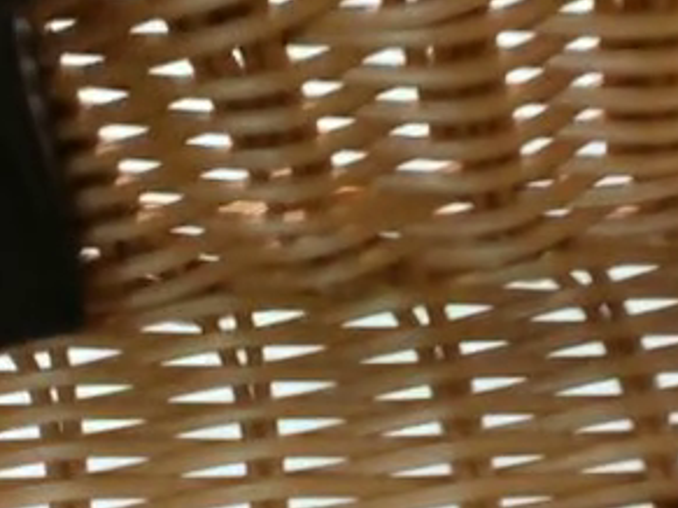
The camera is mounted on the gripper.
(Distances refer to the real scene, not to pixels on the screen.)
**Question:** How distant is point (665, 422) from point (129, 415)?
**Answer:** 71 mm.

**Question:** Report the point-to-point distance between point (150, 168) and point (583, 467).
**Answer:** 69 mm.

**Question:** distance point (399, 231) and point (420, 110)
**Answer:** 20 mm.

